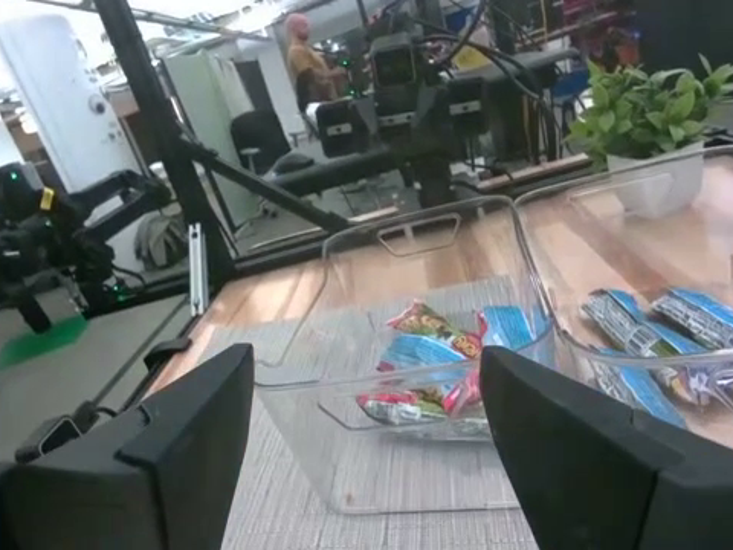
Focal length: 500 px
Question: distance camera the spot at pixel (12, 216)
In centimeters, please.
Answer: 70.2

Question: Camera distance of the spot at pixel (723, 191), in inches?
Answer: 23.1

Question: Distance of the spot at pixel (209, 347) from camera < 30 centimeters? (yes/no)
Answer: No.

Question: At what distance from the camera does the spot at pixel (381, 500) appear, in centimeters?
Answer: 31.8

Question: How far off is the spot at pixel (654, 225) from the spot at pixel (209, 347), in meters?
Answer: 0.520

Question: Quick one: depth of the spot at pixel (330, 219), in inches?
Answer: 30.5

